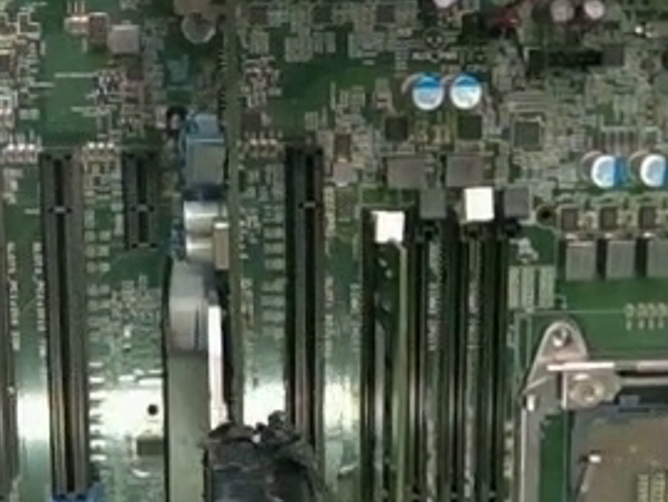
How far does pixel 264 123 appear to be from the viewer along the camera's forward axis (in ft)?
0.803

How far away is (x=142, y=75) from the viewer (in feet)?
0.780

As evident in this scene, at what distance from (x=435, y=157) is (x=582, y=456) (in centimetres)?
8.9

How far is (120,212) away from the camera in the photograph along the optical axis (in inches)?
9.61

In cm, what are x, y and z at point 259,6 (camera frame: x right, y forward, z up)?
(-1.8, 23.8, 6.1)

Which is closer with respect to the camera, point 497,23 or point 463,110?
point 497,23

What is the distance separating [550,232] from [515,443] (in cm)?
5.7

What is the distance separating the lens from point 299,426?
259mm

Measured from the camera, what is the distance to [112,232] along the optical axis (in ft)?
0.803

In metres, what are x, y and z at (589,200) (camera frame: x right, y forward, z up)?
(0.065, 0.261, 0.014)

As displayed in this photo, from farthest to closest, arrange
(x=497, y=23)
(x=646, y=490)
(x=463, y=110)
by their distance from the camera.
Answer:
(x=646, y=490), (x=463, y=110), (x=497, y=23)

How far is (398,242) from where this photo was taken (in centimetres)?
23.4

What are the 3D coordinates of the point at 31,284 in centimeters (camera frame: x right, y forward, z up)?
(-7.7, 24.4, -0.9)

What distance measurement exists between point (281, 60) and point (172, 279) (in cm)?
7.5

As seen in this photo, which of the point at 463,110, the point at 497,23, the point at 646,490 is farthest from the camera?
the point at 646,490

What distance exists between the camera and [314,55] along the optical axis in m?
0.243

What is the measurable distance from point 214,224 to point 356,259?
7.8cm

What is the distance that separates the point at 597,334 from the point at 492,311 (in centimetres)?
2.9

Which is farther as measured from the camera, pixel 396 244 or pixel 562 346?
pixel 562 346

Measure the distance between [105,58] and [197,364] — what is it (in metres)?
0.091

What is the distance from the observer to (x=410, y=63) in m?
0.247

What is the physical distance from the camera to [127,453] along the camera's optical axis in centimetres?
25.7
